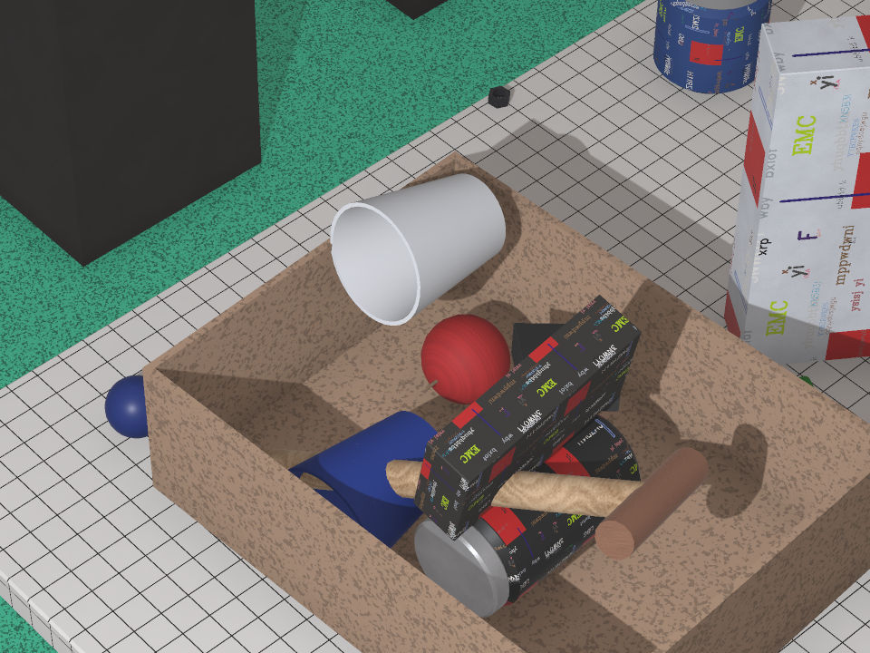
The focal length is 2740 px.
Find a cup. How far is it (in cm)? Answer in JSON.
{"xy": [434, 238], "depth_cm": 184.9}
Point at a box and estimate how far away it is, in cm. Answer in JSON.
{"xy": [526, 416], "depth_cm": 171.5}
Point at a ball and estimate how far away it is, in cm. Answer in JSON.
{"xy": [128, 407], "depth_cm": 189.7}
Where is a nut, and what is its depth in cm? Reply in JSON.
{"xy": [498, 93], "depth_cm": 218.4}
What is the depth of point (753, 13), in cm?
213.6
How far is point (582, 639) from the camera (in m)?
1.806
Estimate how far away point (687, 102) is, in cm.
218.5
